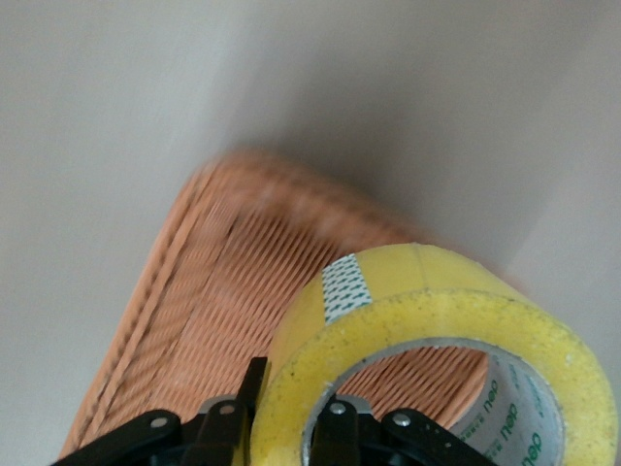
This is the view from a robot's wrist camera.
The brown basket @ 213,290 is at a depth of 26.0 cm.
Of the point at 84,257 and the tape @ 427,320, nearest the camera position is the tape @ 427,320.
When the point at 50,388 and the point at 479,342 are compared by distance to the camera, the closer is the point at 479,342.
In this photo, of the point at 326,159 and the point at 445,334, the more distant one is the point at 326,159.
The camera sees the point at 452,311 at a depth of 10.8 cm.
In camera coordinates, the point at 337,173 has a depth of 25.8 cm.
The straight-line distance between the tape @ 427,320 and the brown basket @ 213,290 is 18.3 cm.
